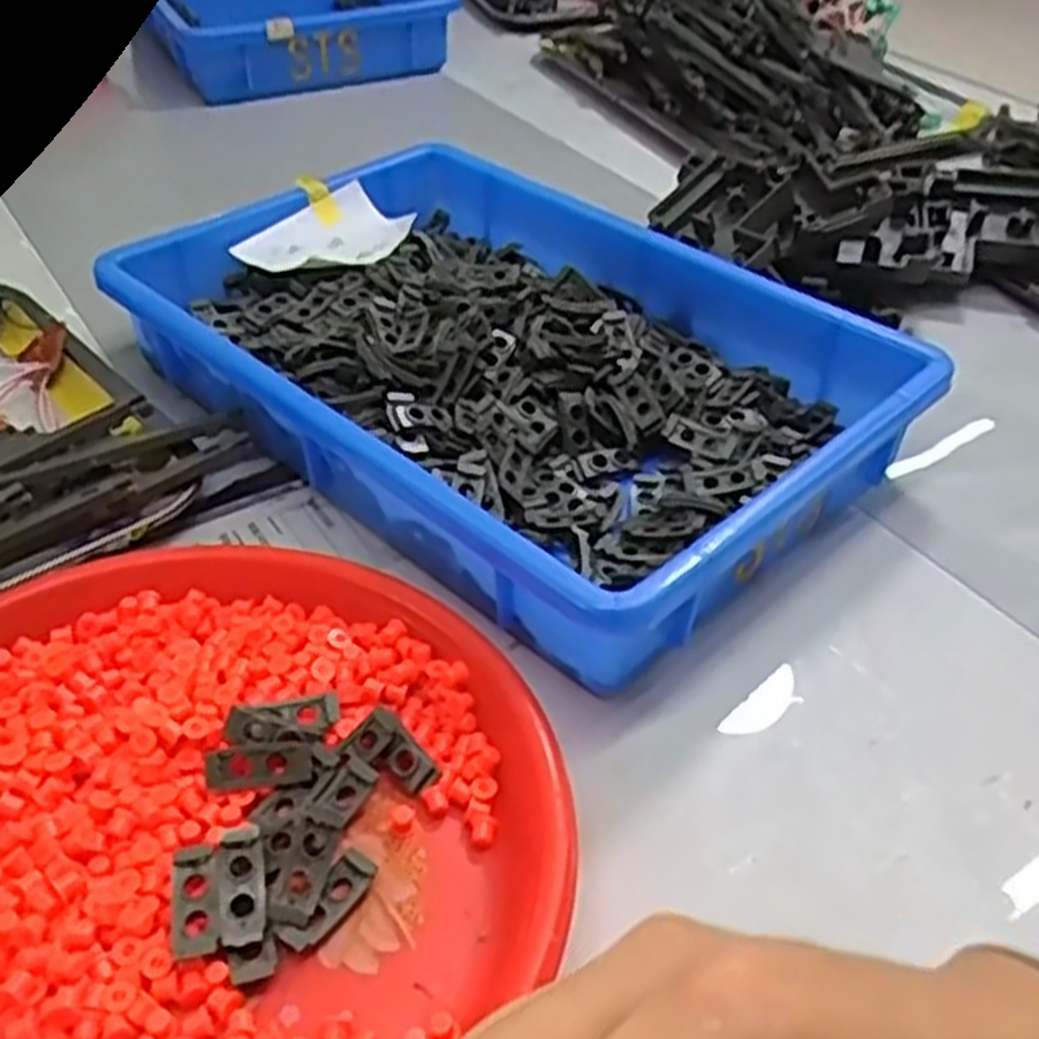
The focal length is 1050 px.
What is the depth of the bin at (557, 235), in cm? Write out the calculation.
Edge pixels: (126, 244), (674, 648)
True span ≈ 34.3 cm
Span in the image = √((674 − 126)² + (648 − 244)²) = 681 px
Distance from the camera = focal length × true span ÷ span in the image = 1050 × 34.3 ÷ 681 = 52.9 cm
